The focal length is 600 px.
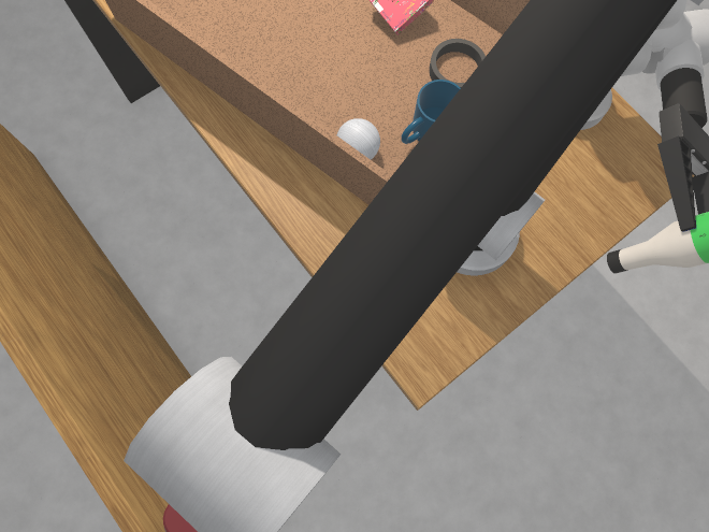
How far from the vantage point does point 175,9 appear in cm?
100.8

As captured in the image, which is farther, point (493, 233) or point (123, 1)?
point (123, 1)

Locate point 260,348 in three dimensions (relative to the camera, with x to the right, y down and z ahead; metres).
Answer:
(-0.064, 0.057, 0.413)

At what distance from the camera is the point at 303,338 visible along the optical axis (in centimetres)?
39.2

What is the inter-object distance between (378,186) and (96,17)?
3.733 ft

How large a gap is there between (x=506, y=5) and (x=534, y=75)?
658 mm

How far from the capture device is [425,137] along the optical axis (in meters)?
0.40

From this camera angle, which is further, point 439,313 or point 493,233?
point 439,313

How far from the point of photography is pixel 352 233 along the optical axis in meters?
0.40

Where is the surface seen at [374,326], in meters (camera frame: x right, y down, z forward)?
(0.013, 0.039, 0.388)

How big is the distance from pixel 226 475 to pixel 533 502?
139.5cm

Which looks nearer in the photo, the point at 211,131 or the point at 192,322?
the point at 211,131

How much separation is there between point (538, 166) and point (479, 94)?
65 millimetres

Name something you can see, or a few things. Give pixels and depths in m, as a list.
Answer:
- box (401, 9): 0.964 m
- ball (361, 137): 0.871 m

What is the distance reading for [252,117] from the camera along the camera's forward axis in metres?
0.94

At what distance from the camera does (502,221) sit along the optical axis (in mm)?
738

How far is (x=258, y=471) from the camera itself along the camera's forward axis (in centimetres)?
38.5

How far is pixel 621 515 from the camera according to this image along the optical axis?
1554 millimetres
